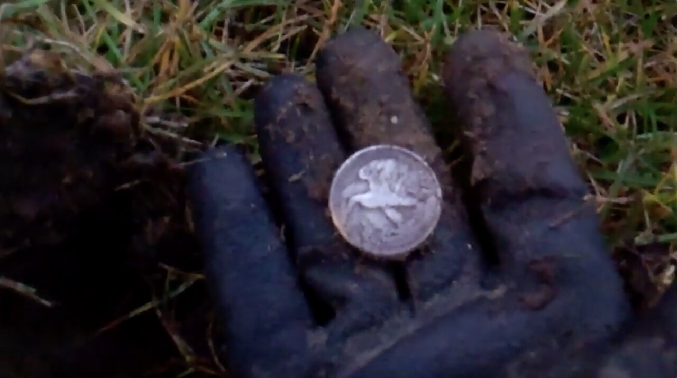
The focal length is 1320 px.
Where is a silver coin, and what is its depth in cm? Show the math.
Location: (384, 200)
Edges: (348, 158), (422, 242)
Apparent span = √((422 − 348)² + (242 − 158)²) = 112 px
Physical span ≈ 2.4 cm
Distance from the camera = focal length × physical span / apparent span = 1320 × 2.4 / 112 = 28.3 cm
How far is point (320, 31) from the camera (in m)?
0.334
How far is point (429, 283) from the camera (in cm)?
28.2
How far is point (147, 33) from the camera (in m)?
0.322
